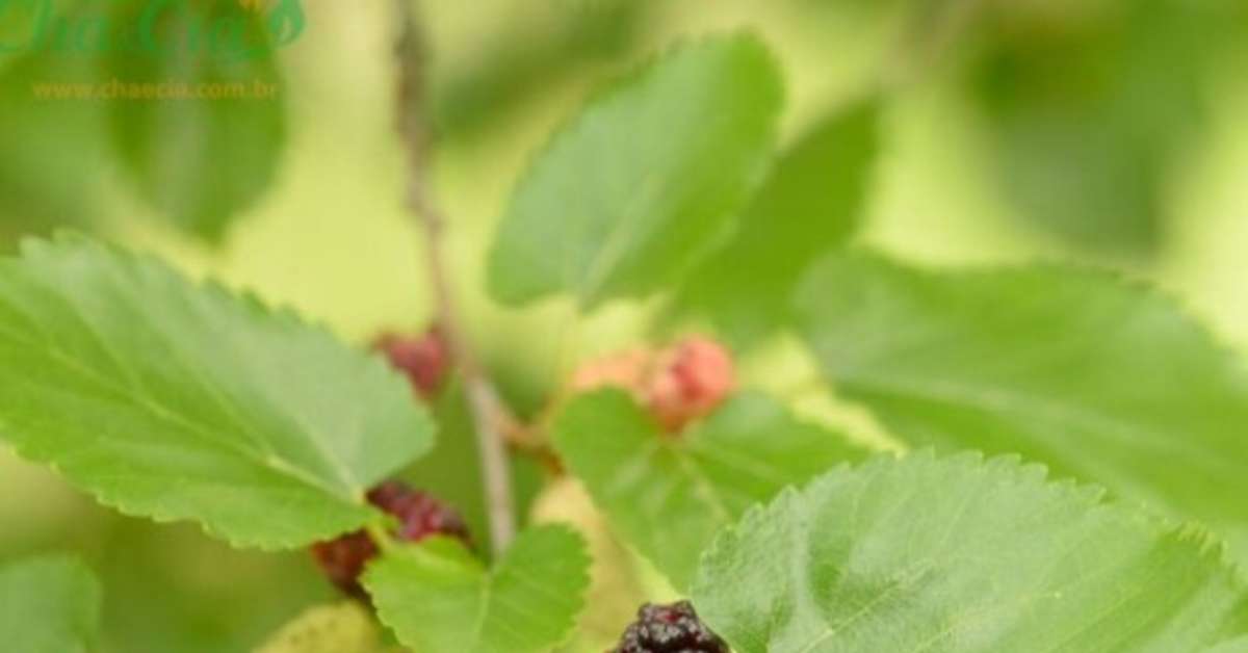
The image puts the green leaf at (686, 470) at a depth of 46.3 centimetres.
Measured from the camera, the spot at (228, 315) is 45.9 centimetres away.
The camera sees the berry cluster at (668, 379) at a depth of 48.7 centimetres.
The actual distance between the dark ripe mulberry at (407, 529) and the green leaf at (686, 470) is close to 4.1 centimetres.
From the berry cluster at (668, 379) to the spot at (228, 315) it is 6.8 centimetres.
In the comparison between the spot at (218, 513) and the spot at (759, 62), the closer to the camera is the spot at (218, 513).
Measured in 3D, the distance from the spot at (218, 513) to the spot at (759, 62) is 13.9 centimetres.
